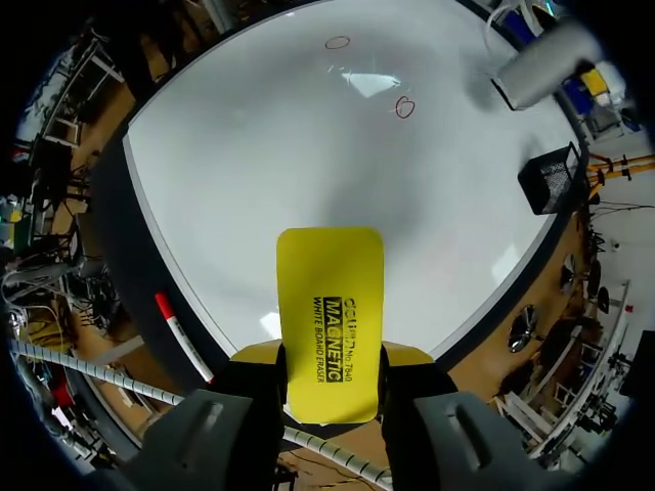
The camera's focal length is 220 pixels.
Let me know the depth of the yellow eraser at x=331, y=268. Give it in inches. 3.5 inches
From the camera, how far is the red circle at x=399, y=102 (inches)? 8.3 inches
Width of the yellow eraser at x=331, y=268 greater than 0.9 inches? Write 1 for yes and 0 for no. 1
